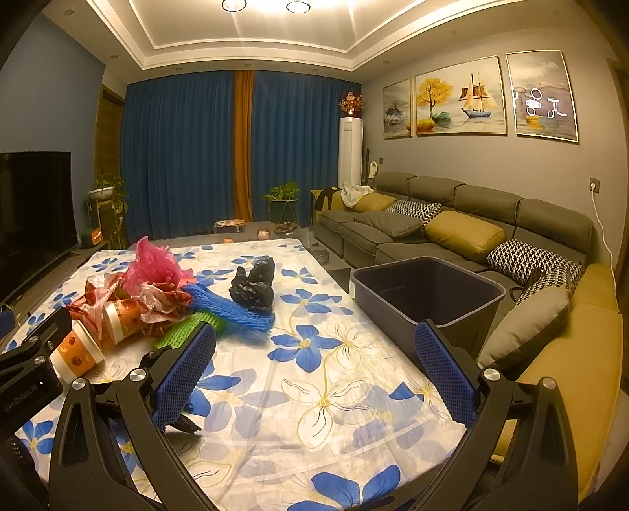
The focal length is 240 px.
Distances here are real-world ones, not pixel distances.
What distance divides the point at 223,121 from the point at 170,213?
1.523 metres

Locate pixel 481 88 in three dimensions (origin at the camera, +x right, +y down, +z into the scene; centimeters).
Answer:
(154.9, -155.3, 141.6)

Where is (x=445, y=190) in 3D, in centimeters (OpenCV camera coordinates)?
(122.4, -61.6, 196.0)

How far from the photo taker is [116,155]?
234.8cm

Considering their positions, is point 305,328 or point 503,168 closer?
point 305,328

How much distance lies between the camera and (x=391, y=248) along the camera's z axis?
1.684 meters

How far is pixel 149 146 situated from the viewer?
262.5 centimetres

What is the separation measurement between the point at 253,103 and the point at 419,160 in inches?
94.96

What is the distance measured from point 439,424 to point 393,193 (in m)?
2.825

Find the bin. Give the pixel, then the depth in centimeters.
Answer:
(428, 293), 52.7 centimeters

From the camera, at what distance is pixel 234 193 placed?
3.306 m

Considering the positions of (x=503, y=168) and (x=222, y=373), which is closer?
(x=222, y=373)

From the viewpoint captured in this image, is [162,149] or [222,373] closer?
[222,373]

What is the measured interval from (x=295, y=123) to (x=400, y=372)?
3.664 meters

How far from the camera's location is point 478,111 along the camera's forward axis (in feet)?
5.092

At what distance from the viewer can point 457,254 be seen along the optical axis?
1.565 meters

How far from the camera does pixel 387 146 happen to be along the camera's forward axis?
3004 mm

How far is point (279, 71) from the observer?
2.848 meters
